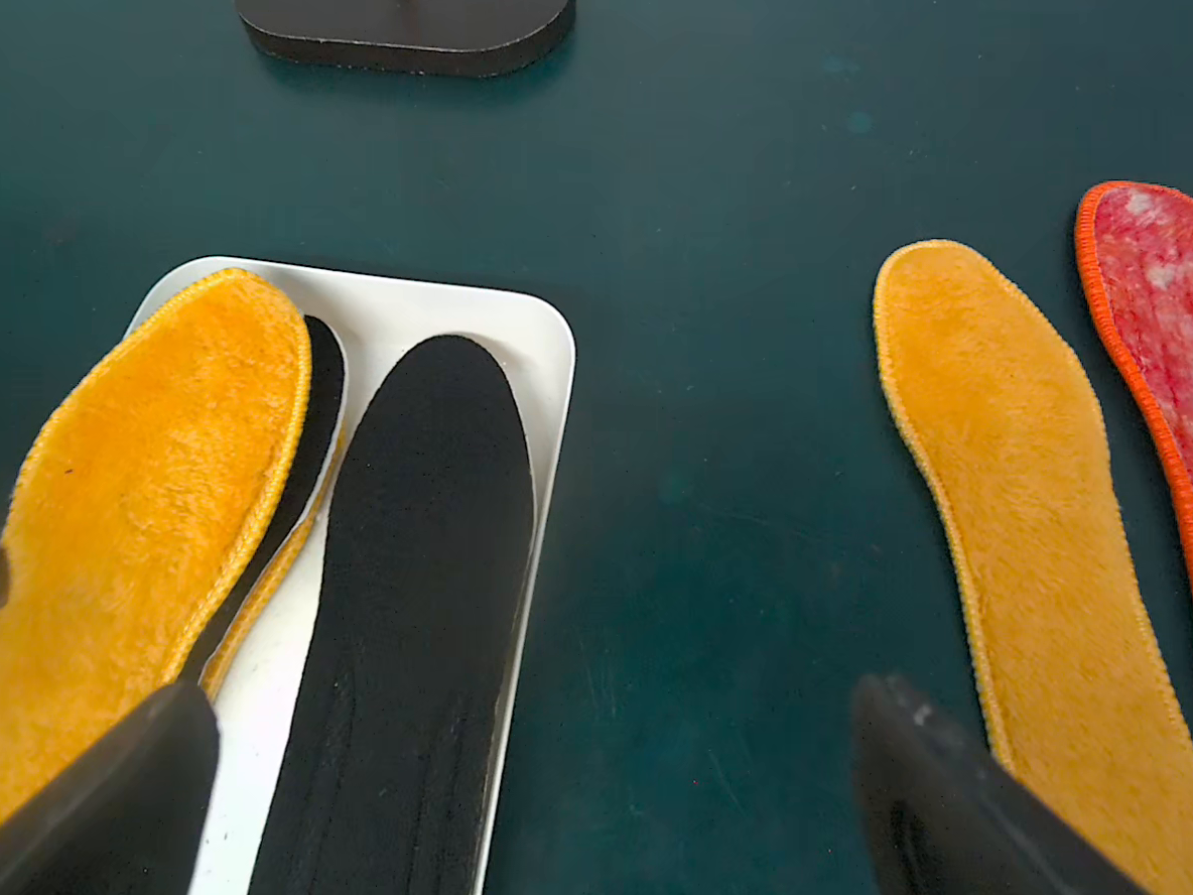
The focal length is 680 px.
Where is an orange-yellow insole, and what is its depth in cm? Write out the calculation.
Location: (995, 406)
Opposite edges: (965, 619), (1132, 569)
Size in the image = √((1132 - 965)² + (619 - 569)²) = 174 px
Real size ≈ 6.6 cm
Distance from the camera = focal length × real size / size in the image = 680 × 6.6 / 174 = 25.8 cm
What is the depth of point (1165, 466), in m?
0.27
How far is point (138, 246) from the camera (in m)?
0.37
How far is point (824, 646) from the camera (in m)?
0.25
